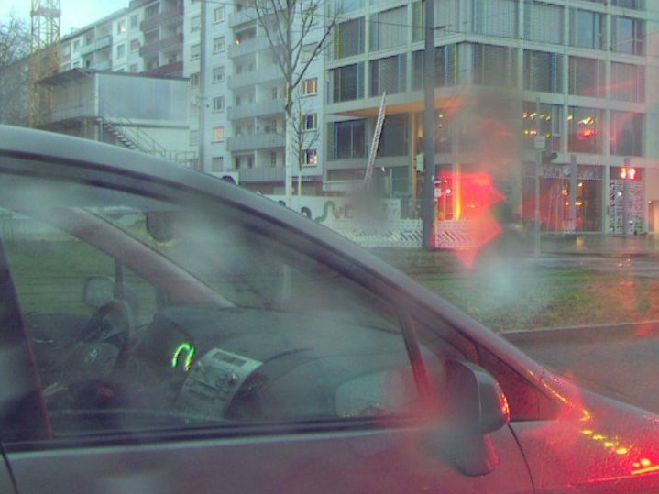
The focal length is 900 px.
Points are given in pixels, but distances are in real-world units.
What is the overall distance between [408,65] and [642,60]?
18064mm

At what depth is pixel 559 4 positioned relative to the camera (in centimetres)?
6098

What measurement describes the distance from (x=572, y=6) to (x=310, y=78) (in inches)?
912

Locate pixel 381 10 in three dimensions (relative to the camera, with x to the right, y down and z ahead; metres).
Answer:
(3.37, -15.59, 61.84)

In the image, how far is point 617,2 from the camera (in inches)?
2539

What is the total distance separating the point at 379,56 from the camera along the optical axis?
204ft

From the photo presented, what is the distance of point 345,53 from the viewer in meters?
65.0

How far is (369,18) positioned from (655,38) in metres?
20.8

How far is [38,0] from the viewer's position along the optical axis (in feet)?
210

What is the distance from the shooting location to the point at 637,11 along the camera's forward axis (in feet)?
216

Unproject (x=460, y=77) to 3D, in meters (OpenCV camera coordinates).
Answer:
(7.81, -10.03, 56.04)

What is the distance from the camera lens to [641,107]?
218ft

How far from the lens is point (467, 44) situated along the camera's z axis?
56448 mm

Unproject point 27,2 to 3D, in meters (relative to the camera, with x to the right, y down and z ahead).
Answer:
(-22.22, -17.28, 63.36)

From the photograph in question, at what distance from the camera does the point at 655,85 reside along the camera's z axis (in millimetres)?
67192
